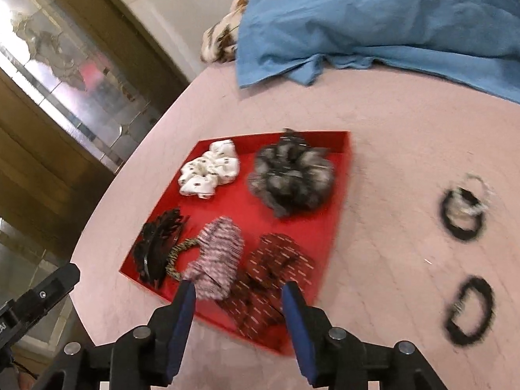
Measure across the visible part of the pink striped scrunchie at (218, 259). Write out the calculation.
True size ~ 7.1 cm
Opposite edges: (198, 299), (232, 222)
Size in the image = sqrt((232 - 198)**2 + (299 - 222)**2) = 84 px
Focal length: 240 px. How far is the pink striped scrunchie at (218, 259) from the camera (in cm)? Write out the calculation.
Distance = focal length * true size / size in the image = 240 * 7.1 / 84 = 20.3 cm
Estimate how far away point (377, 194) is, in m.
0.220
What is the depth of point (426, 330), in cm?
13.4
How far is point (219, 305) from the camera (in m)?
0.206
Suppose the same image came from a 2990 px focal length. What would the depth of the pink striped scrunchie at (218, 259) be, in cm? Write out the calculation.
Distance = focal length * true size / size in the image = 2990 * 7.1 / 84 = 252.7 cm
